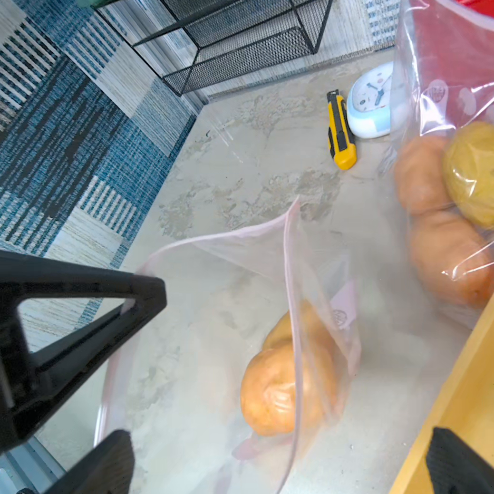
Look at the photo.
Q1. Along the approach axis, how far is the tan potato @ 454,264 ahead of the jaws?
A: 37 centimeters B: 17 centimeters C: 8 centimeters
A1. B: 17 centimeters

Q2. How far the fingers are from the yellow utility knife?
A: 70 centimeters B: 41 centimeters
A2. B: 41 centimeters

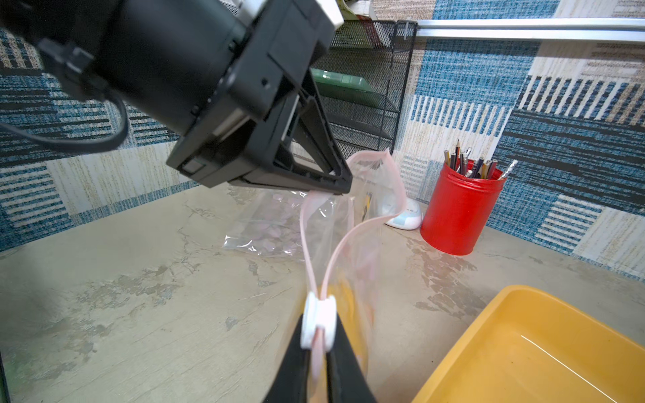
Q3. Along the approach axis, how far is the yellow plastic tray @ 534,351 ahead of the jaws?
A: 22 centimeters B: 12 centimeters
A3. B: 12 centimeters

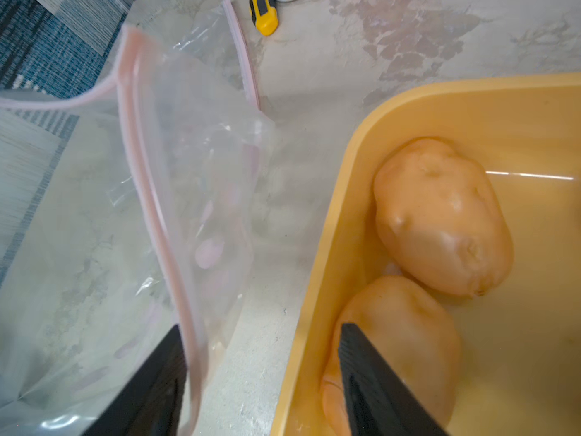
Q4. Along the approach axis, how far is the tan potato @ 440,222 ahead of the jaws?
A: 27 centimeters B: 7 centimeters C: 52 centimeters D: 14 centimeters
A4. B: 7 centimeters

